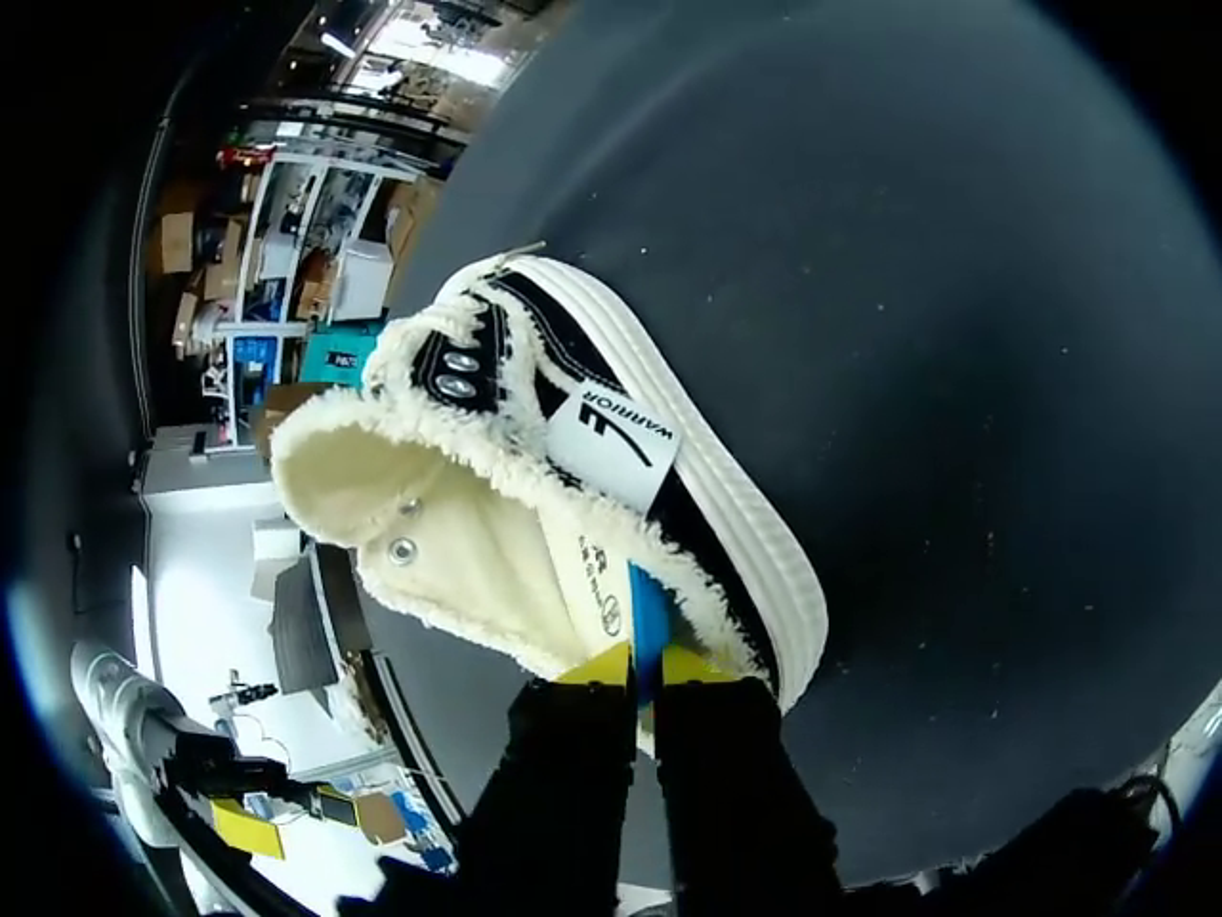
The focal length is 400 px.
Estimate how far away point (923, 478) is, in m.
0.097
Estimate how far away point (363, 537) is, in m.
0.114
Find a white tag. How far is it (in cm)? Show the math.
Location: (608, 440)
Edge pixels: (555, 413), (665, 472)
Span in pixels = √((665 − 555)² + (472 − 413)²) = 125 px
Physical span ≈ 3.4 cm
Distance = focal length × physical span ÷ span in pixels = 400 × 3.4 ÷ 125 = 10.9 cm
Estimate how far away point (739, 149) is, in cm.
12.1
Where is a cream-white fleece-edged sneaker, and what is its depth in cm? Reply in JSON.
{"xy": [430, 469], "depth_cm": 13.9}
